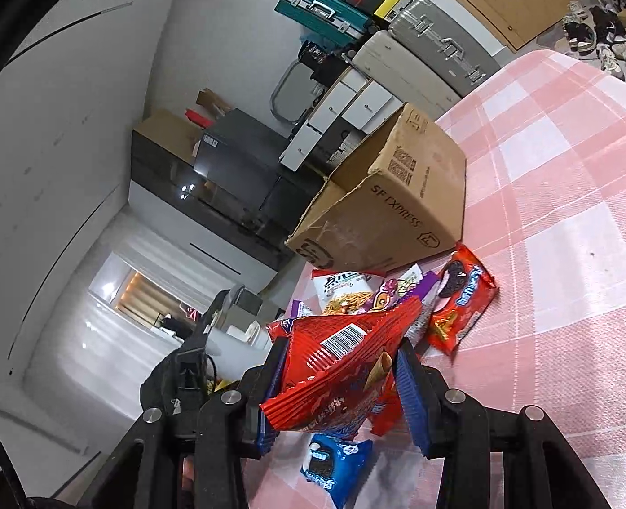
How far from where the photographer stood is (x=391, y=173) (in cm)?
20.1

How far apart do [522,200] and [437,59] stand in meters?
1.589

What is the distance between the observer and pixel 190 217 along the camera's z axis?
2.991 metres

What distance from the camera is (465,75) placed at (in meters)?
1.185

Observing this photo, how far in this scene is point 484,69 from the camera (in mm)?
1100

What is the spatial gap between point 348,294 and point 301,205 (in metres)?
2.174

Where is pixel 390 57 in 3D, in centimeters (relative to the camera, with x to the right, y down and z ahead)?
(41.7, -119.3, 129.3)

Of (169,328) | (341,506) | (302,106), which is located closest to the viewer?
(341,506)

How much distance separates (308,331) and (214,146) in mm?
2380

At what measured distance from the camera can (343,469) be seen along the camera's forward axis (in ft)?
0.500

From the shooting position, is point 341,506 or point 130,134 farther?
point 130,134

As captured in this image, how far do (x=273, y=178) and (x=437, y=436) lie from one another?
2.321 m

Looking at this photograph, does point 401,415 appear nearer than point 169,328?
Yes

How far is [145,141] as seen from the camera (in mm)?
2284

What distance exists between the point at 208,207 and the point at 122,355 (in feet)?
6.806

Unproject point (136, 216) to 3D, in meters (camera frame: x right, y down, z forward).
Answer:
(-2.442, -0.563, 3.217)

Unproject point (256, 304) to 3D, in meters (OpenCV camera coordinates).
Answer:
(-0.427, 0.366, 2.021)

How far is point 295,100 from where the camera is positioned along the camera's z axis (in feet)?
6.879

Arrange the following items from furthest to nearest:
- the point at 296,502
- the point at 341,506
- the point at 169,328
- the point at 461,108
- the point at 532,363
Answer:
the point at 169,328 → the point at 461,108 → the point at 296,502 → the point at 341,506 → the point at 532,363

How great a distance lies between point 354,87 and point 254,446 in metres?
1.892

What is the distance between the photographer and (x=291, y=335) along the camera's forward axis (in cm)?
10.4

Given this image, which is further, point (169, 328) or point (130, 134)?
point (169, 328)

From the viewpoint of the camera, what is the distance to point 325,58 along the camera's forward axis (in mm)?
1478
